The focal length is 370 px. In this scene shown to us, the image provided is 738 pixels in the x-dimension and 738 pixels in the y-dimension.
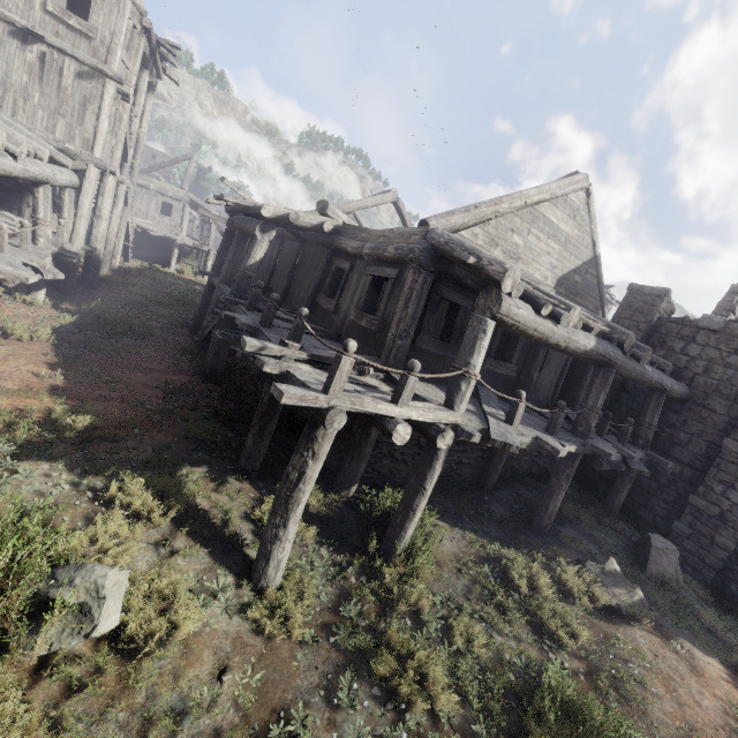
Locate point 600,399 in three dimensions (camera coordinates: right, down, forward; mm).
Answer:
(5433, 718, 8672)

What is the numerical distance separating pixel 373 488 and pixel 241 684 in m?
4.82

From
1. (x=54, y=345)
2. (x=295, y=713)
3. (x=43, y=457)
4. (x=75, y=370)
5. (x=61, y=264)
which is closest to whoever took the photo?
(x=295, y=713)

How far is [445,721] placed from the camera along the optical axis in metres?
4.37

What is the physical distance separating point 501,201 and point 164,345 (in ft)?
36.0

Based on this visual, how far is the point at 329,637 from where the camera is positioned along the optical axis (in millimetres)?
4926

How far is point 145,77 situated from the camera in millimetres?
16078

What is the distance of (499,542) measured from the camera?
8211mm

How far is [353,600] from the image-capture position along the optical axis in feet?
18.2

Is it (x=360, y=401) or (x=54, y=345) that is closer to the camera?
(x=360, y=401)

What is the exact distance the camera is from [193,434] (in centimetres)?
722

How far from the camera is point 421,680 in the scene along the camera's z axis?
4.79 meters

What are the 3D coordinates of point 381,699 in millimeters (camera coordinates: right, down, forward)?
(145, 3948, 4410)

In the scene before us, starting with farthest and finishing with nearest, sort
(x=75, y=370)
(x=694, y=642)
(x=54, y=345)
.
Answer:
(x=54, y=345), (x=75, y=370), (x=694, y=642)

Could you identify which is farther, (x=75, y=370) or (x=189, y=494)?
(x=75, y=370)

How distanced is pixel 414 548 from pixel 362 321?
4963 millimetres

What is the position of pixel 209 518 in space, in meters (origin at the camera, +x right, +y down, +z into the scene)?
(-2.45, 2.29, 5.67)

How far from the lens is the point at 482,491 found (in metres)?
10.6

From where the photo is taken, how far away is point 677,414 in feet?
40.9

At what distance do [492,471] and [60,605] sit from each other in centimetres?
980

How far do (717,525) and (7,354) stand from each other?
62.6 ft

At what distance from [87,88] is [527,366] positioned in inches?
660
